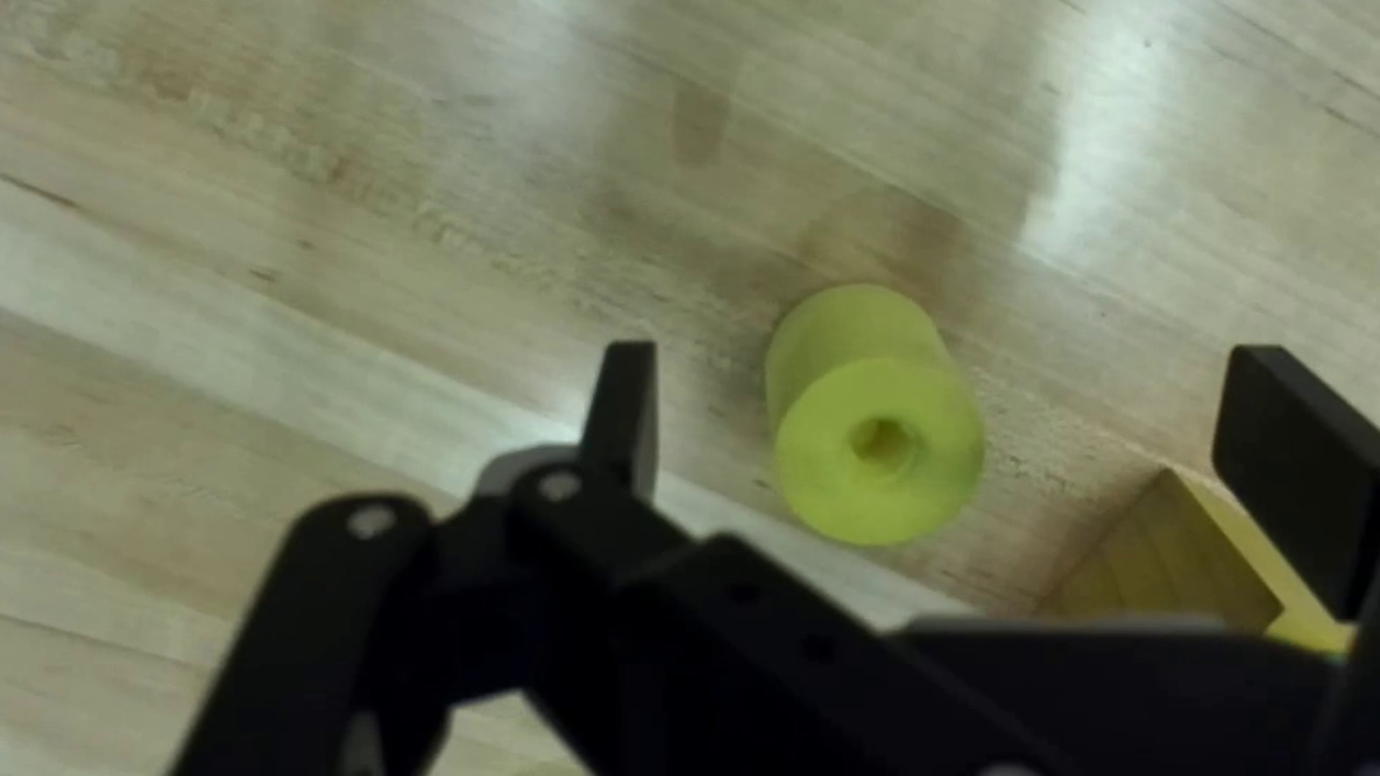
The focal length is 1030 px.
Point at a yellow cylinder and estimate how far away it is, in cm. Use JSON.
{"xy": [867, 395], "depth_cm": 17.4}
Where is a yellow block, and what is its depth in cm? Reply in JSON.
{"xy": [1184, 560], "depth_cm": 20.5}
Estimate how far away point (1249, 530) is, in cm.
21.3
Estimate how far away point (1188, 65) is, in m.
0.20
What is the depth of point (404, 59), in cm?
19.3
